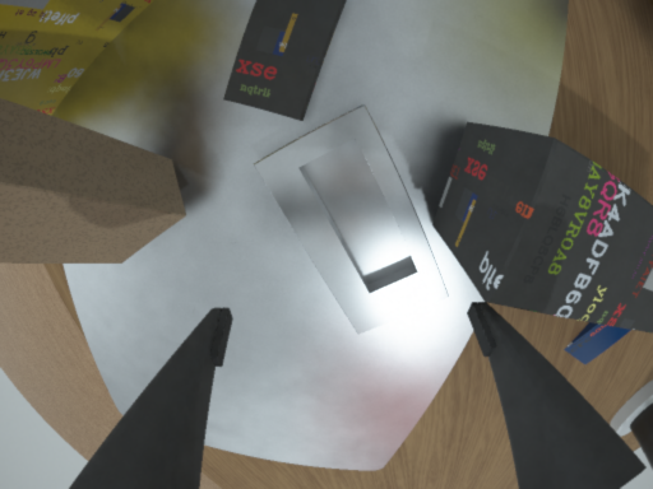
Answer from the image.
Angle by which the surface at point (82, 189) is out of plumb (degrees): 0
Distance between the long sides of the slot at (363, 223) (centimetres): 2.3
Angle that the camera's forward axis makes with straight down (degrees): 25
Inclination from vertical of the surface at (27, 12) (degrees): 0
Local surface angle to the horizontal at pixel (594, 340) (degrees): 12
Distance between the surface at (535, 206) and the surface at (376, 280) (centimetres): 8.3
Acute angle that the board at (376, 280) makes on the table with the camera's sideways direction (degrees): 62
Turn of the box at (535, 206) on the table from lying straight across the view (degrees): 14
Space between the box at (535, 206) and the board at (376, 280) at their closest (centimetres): 0.5
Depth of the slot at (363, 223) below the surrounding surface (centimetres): 0.8
